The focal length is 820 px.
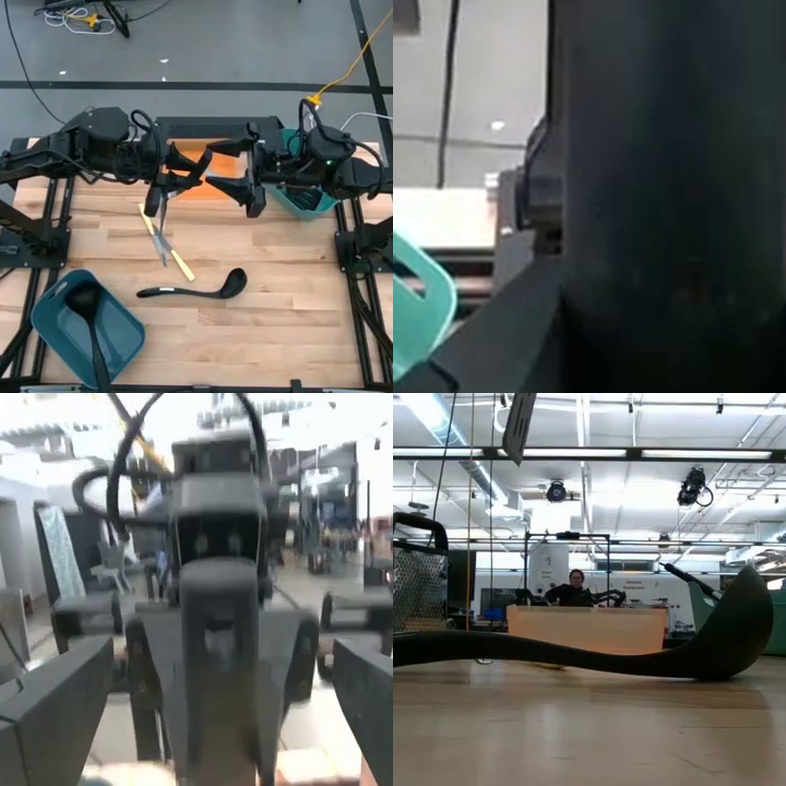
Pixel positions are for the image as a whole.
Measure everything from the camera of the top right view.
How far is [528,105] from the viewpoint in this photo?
2.73 meters

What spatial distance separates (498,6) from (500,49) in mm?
380

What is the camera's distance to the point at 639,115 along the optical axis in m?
0.08

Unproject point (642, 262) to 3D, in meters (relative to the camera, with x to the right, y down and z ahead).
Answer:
(0.005, 0.007, 0.084)

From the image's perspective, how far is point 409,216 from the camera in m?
0.81

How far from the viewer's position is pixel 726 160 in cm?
8.2

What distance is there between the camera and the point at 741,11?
80 millimetres

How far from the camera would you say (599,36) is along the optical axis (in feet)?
0.27

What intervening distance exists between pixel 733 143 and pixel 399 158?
2415 millimetres

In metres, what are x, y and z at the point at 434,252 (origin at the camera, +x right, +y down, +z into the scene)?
(-0.142, 0.051, 0.757)

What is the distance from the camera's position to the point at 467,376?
0.240 ft

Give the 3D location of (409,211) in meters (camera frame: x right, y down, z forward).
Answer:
(-0.178, 0.014, 0.816)

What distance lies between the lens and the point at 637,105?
0.08m

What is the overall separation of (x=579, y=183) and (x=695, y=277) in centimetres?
1.5

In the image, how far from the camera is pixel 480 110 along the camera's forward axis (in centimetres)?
268.0
